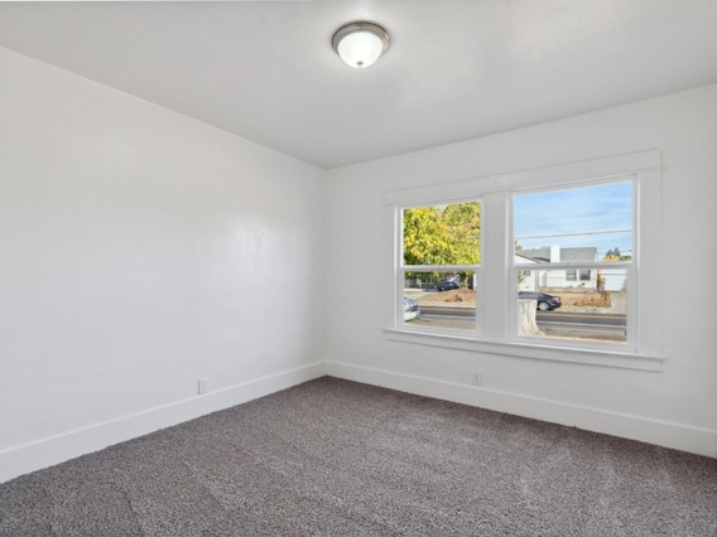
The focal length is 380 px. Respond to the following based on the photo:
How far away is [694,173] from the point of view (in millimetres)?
2783

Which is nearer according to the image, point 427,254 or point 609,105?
point 609,105

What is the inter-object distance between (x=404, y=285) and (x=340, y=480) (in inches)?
91.6

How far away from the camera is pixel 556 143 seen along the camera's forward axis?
130 inches

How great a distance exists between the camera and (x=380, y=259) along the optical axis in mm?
4287

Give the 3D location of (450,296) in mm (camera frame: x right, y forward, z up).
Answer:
(945, 3956, -297)

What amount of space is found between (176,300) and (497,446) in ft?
9.04

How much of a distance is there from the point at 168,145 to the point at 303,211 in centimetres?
169

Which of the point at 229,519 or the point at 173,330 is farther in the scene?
the point at 173,330

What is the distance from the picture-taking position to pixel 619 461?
261 centimetres

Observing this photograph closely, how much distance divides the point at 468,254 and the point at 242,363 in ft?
8.15

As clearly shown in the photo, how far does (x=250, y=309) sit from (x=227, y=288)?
0.35m

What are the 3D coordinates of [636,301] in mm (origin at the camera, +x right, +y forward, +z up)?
(2154, 3015, -261)

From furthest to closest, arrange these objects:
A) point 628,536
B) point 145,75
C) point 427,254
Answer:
1. point 427,254
2. point 145,75
3. point 628,536

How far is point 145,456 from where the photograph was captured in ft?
8.15

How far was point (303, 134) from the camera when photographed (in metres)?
3.55

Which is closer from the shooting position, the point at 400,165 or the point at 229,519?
the point at 229,519

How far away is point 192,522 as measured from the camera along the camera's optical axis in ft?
6.13

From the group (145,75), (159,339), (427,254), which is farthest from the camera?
(427,254)

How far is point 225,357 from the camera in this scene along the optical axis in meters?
3.47

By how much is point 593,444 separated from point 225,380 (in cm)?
305

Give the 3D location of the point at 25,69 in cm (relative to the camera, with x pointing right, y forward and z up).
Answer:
(-206, 225, 123)

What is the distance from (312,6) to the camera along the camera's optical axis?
6.16 feet
